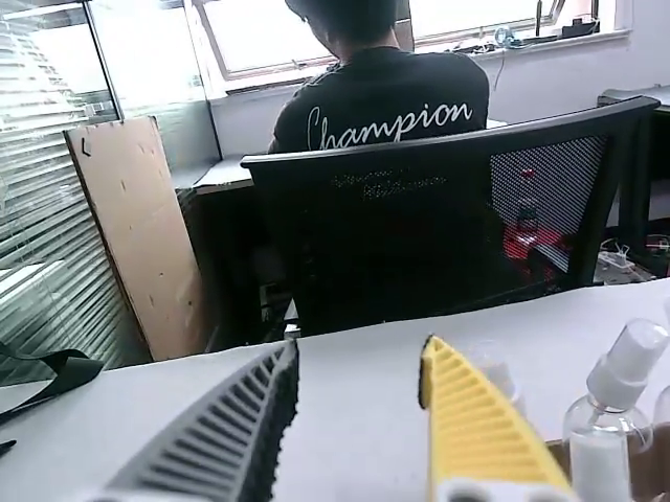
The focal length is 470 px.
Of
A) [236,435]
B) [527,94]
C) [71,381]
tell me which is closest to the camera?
[236,435]

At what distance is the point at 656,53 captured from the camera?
1936mm

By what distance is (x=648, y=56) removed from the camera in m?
1.937

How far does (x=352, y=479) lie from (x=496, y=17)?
2198 mm

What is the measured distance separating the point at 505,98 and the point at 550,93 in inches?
7.39

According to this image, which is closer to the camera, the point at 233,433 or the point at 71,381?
the point at 233,433

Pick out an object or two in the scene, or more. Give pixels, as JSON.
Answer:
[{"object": "leaning board", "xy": [137, 240]}, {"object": "chair", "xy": [439, 231]}]

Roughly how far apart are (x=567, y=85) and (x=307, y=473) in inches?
82.69

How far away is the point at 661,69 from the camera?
1959 mm

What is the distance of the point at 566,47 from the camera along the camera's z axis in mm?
1914

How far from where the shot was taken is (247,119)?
194.8 centimetres

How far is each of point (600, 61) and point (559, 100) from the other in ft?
0.697

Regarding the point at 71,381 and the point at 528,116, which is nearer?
the point at 71,381

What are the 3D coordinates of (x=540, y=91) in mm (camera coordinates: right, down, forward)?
(881, -645, 1962)

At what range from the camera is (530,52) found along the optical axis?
190.6 centimetres

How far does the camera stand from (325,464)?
1.030 feet

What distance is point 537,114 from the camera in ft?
6.545

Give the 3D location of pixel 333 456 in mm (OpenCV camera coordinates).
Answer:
(4, 140, 319)
